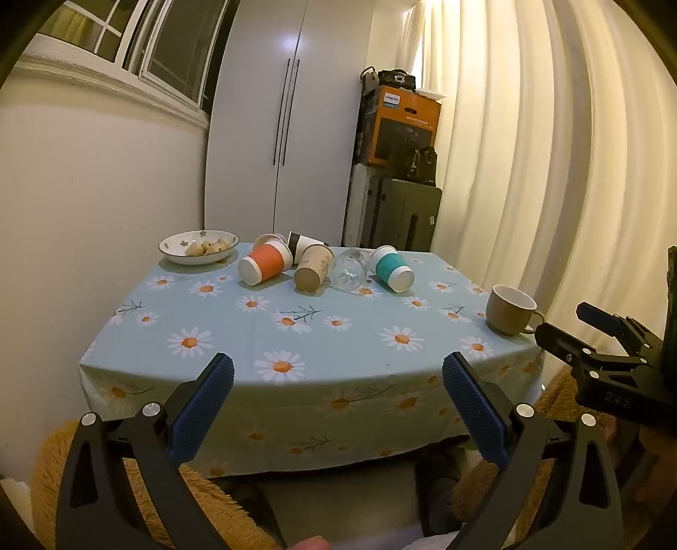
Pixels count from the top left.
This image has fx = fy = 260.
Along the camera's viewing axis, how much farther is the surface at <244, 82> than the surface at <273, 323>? 89.5 centimeters
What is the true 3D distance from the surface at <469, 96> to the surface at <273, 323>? 158.7 centimeters
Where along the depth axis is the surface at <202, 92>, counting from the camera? 113.0 centimeters
